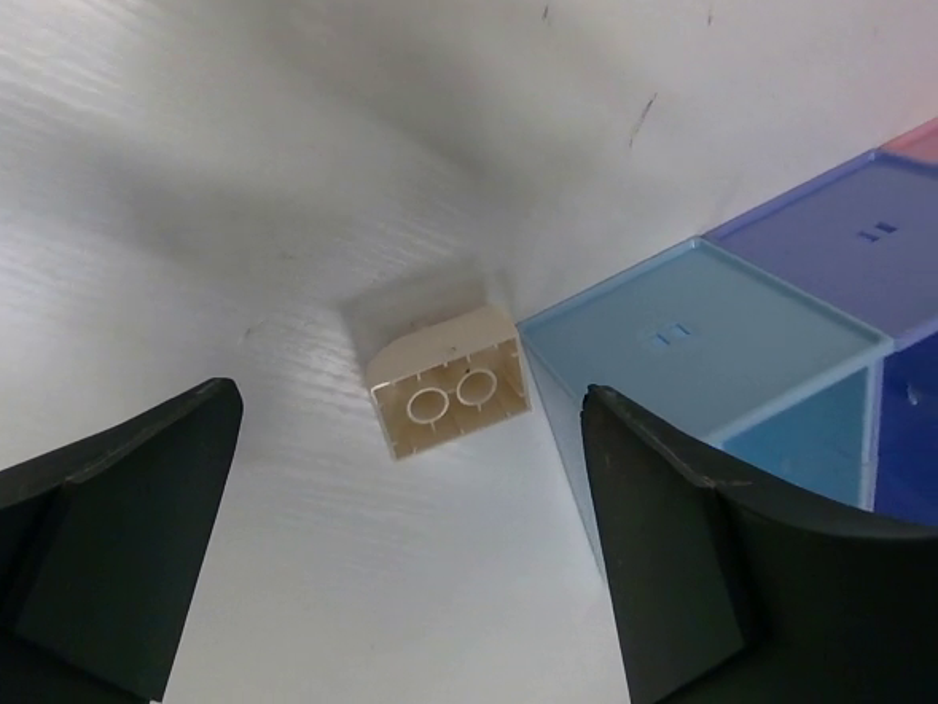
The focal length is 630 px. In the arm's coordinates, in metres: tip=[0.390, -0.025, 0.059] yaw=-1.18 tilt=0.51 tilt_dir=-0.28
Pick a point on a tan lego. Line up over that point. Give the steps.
Tan lego: at (448, 383)
Going straight down, the gripper lands at: (358, 314)
Gap right in the picture ≈ 0.022 m
Gap up in the picture ≈ -0.018 m
Picture right, in the arm's axes = (cos(yaw), sin(yaw)) = (cos(-1.18), sin(-1.18)) = (0.381, -0.925)
Picture up, in the arm's axes = (-sin(yaw), cos(yaw)) = (0.925, 0.381)
Move = gap right · picture right + gap up · picture up = 0.022 · (0.381, -0.925) + (-0.018) · (0.925, 0.381) = (-0.008, -0.027) m
Goal = tip + move = (0.390, -0.025) + (-0.008, -0.027) = (0.382, -0.052) m
Distance to move = √((-0.008)² + (-0.027)²) = 0.028 m
Lined up to begin with (within 0.02 m)? 0.028 ≥ 0.02, so no
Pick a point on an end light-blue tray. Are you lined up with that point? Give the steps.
End light-blue tray: at (699, 330)
Going straight down, the gripper lands at: (358, 314)
Gap right in the picture ≈ 0.091 m
Gap up in the picture ≈ 0.000 m
Picture right, in the arm's axes = (cos(yaw), sin(yaw)) = (cos(-1.18), sin(-1.18)) = (0.381, -0.925)
Picture up, in the arm's axes = (-sin(yaw), cos(yaw)) = (0.925, 0.381)
Move = gap right · picture right + gap up · picture up = 0.091 · (0.381, -0.925) + 0.000 · (0.925, 0.381) = (0.035, -0.084) m
Goal = tip + move = (0.390, -0.025) + (0.035, -0.084) = (0.425, -0.109) m
Distance to move = √(0.035² + (-0.084)²) = 0.091 m
Lined up (within 0.02 m)? 0.091 ≥ 0.02, so no
